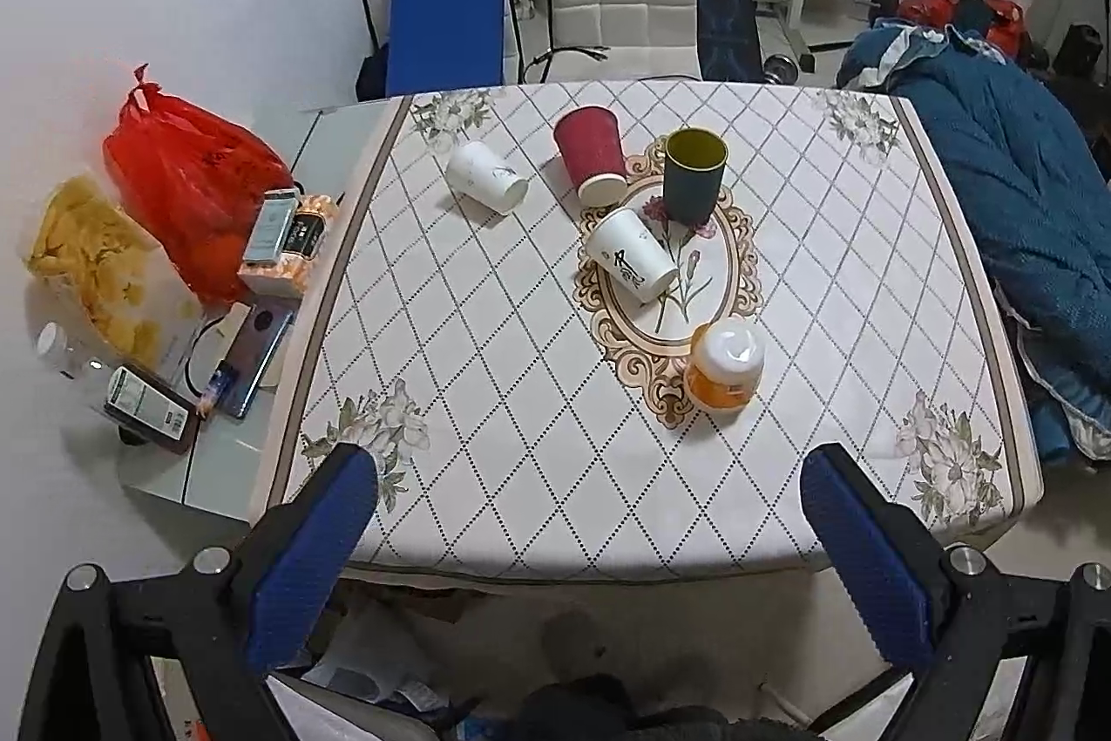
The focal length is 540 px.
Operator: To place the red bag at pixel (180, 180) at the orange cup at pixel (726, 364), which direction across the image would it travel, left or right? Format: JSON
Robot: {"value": "right"}
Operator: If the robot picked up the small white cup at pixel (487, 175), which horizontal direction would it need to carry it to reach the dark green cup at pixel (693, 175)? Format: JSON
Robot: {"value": "right"}
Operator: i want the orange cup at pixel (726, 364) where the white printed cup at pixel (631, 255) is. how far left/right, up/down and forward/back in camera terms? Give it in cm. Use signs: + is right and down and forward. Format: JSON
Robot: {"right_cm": -7.7, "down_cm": -10.3, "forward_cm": 10.6}
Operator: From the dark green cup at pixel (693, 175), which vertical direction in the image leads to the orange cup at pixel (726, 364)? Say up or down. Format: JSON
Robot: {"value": "down"}
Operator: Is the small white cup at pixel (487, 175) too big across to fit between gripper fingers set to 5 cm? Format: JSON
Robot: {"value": true}
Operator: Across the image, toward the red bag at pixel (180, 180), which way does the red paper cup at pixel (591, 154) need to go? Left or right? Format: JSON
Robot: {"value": "left"}
